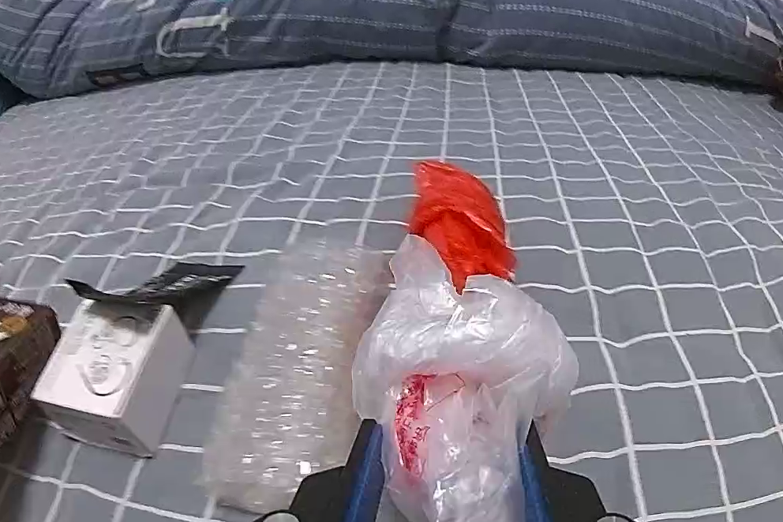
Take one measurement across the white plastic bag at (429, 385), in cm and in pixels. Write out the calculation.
True size ~ 4.9 cm
Opposite edges: (354, 359), (530, 421)
Size in the image = sqrt((530 - 354)**2 + (421 - 359)**2) = 187 px
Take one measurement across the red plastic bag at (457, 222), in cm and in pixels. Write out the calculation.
True size ~ 4.8 cm
Opposite edges: (414, 234), (499, 211)
Size in the image = sqrt((499 - 414)**2 + (234 - 211)**2) = 88 px
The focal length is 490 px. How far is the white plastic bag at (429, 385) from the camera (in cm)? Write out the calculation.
Distance from the camera = focal length * true size / size in the image = 490 * 4.9 / 187 = 12.8 cm
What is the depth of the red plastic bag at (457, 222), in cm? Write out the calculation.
Distance from the camera = focal length * true size / size in the image = 490 * 4.8 / 88 = 26.7 cm
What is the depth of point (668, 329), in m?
0.272
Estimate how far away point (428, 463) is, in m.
0.109
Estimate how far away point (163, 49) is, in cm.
62.7
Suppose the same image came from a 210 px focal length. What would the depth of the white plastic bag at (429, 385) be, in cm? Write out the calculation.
Distance from the camera = focal length * true size / size in the image = 210 * 4.9 / 187 = 5.5 cm
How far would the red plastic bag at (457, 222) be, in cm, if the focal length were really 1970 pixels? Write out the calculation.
Distance from the camera = focal length * true size / size in the image = 1970 * 4.8 / 88 = 107.5 cm
